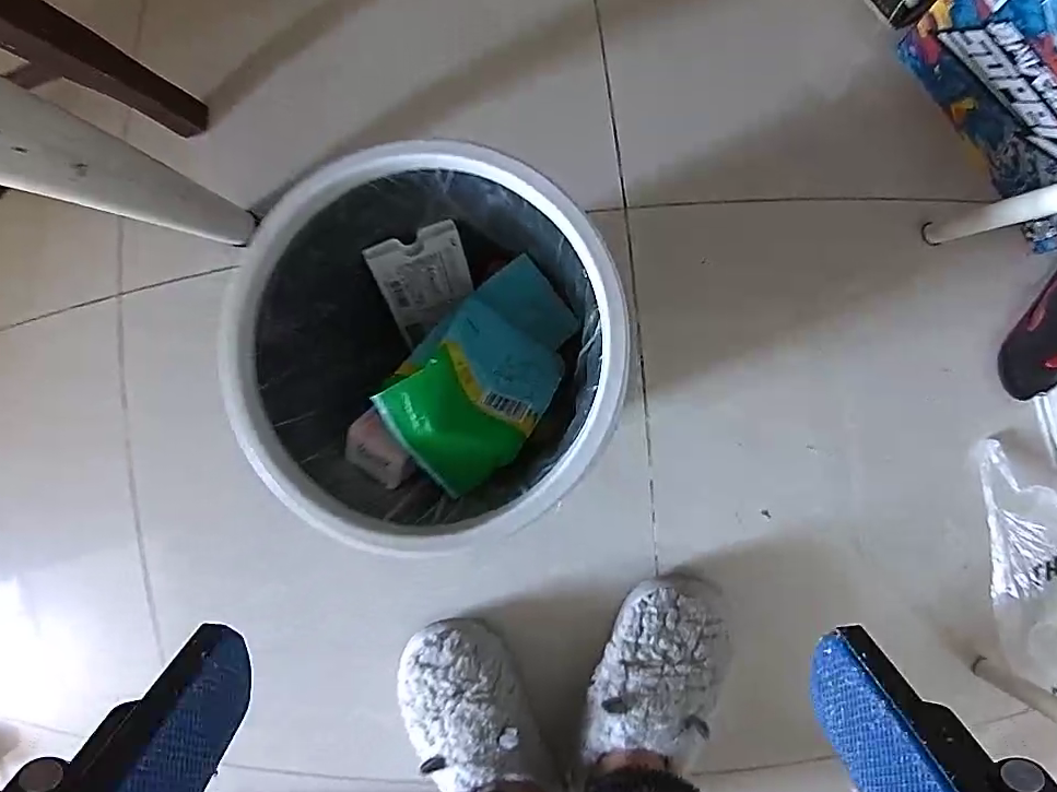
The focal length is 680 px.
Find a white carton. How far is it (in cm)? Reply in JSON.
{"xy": [420, 276], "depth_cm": 51.5}
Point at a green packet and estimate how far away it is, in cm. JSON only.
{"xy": [447, 424], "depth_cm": 41.3}
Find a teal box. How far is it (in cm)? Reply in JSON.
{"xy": [507, 342], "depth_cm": 46.6}
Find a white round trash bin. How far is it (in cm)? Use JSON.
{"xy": [239, 397], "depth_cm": 40.0}
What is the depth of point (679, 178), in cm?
62.6
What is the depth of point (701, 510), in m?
0.65
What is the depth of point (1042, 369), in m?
0.58
